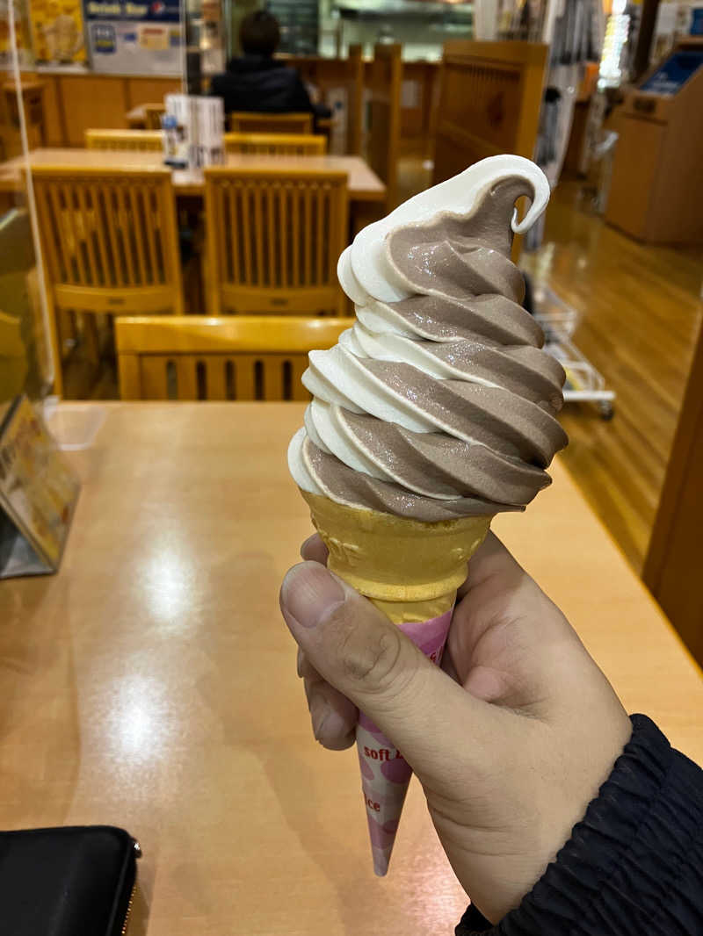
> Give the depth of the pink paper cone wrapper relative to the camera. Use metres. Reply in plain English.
0.307 metres from the camera.
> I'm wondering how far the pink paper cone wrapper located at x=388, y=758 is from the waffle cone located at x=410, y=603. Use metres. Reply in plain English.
Somewhere around 0.046 metres.
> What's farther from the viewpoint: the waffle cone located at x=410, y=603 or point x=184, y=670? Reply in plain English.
It would be point x=184, y=670.
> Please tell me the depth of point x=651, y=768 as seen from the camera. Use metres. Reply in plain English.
Estimated at 0.276 metres.
